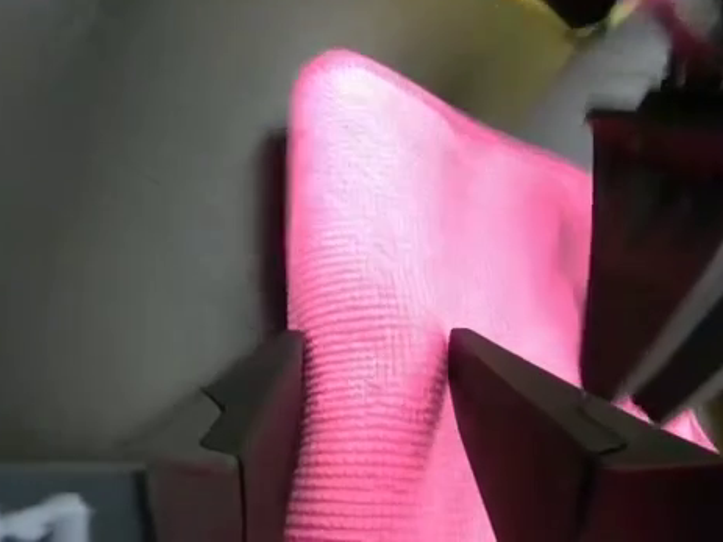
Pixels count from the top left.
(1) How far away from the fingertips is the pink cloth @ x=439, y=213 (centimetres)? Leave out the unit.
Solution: 3.8
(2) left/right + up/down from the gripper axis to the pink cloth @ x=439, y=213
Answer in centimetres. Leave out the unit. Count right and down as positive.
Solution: (1.7, -2.3)
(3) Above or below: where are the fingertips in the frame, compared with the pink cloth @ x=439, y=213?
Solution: below
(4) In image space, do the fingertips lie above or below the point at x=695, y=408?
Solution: above
